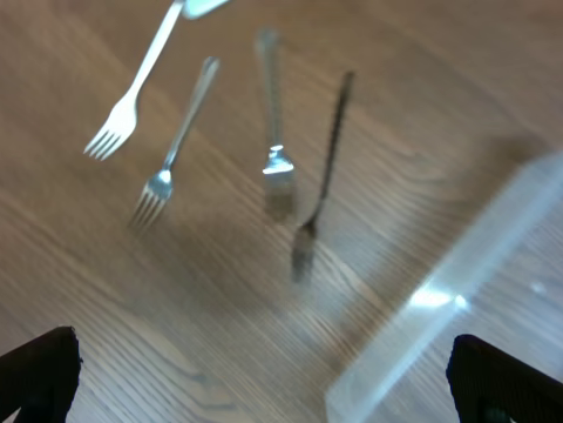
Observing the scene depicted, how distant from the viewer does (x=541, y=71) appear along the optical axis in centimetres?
37.0

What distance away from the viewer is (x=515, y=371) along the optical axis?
0.243 ft

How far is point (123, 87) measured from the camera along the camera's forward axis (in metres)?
0.36

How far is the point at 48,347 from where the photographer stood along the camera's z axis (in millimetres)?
80

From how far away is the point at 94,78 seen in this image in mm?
356

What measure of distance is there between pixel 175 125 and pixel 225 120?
4.8 centimetres

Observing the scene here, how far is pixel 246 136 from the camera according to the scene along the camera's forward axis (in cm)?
35.7

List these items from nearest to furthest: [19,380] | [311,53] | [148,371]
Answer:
[19,380]
[148,371]
[311,53]

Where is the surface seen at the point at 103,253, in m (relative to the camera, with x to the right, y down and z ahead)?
(-0.164, 0.039, 0.345)

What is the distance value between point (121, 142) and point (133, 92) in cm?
4.9

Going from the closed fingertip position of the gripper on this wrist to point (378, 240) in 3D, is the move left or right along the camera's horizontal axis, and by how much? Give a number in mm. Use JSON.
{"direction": "right", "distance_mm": 93}

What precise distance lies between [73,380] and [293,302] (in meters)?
0.27

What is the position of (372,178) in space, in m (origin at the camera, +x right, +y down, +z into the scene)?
(0.084, -0.031, 0.358)

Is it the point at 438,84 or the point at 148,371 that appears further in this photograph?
the point at 438,84

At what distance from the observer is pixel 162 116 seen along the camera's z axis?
0.35m

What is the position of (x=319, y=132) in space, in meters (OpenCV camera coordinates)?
(0.035, -0.074, 0.359)

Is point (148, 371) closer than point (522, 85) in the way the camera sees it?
Yes

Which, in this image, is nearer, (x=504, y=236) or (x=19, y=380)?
(x=19, y=380)

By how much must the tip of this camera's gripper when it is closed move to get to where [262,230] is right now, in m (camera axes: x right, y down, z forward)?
(-0.013, -0.016, 0.256)

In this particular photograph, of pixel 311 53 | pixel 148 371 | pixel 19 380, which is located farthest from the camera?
pixel 311 53

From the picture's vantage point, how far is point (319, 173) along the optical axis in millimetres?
356

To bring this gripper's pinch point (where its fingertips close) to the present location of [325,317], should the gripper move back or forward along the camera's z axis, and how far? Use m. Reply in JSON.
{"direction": "forward", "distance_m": 0.252}

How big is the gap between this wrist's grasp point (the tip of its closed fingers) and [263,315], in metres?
0.26

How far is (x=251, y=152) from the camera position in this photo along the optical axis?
0.36 m

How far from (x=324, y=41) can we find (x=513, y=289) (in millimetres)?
290

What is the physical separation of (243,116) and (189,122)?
5.1 cm

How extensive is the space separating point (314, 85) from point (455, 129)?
0.14 metres
